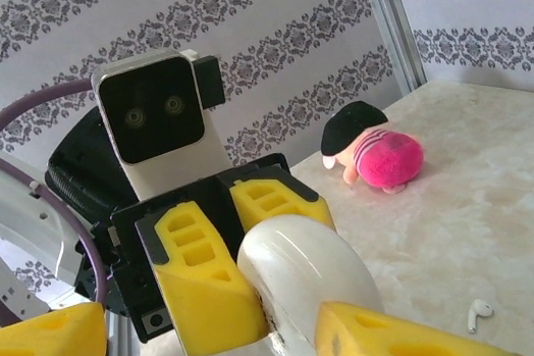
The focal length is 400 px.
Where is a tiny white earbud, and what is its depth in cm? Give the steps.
Location: (479, 309)
Endpoints: (468, 323), (487, 303)
Apparent size = sqrt((487 - 468)^2 + (323 - 303)^2) = 28 px
Actual size ≈ 2.7 cm
Depth = focal length * actual size / apparent size = 400 * 2.7 / 28 = 38.6 cm
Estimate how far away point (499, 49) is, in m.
0.61
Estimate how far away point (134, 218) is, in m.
0.18
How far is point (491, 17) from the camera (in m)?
0.60
